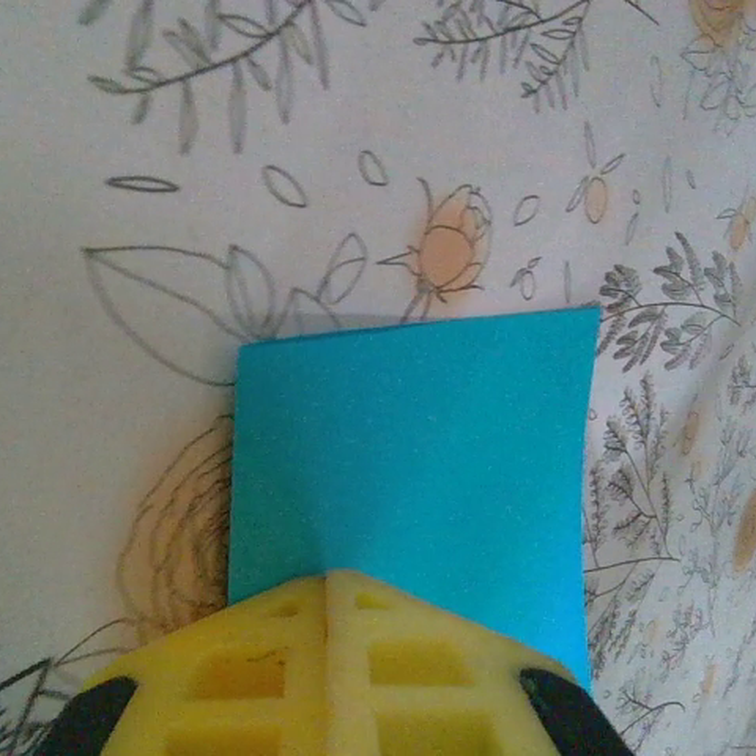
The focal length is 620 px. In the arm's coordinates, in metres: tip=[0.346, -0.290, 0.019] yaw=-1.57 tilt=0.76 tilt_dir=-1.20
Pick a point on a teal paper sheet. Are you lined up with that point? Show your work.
Teal paper sheet: pixel (410, 455)
Where the gripper would land, going straight down: (318, 598)
Gap right in the picture ≈ 0.016 m
Gap up in the picture ≈ 0.020 m
Picture right, in the arm's axes = (cos(yaw), sin(yaw)) = (cos(-1.57), sin(-1.57)) = (0.001, -1.000)
Picture up, in the arm's axes = (-sin(yaw), cos(yaw)) = (1.000, 0.001)
Move = gap right × picture right + gap up × picture up = 0.016 × (0.001, -1.000) + 0.020 × (1.000, 0.001) = (0.020, -0.016) m
Goal = tip + move = (0.346, -0.290) + (0.020, -0.016) = (0.366, -0.306) m
Distance to move = √(0.020² + (-0.016)²) = 0.026 m
Lined up (within 0.02 m)? 0.026 ≥ 0.02, so no
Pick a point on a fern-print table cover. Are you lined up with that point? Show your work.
Fern-print table cover: pixel (77, 197)
Where the gripper would land, going straight down: (318, 598)
Gap right in the picture ≈ -0.032 m
Gap up in the picture ≈ 0.058 m
Picture right, in the arm's axes = (cos(yaw), sin(yaw)) = (cos(-1.57), sin(-1.57)) = (0.001, -1.000)
Picture up, in the arm's axes = (-sin(yaw), cos(yaw)) = (1.000, 0.001)
Move = gap right × picture right + gap up × picture up = -0.032 × (0.001, -1.000) + 0.058 × (1.000, 0.001) = (0.058, 0.032) m
Goal = tip + move = (0.346, -0.290) + (0.058, 0.032) = (0.404, -0.258) m
Distance to move = √(0.058² + 0.032²) = 0.066 m
Lined up (within 0.02 m)? 0.066 ≥ 0.02, so no
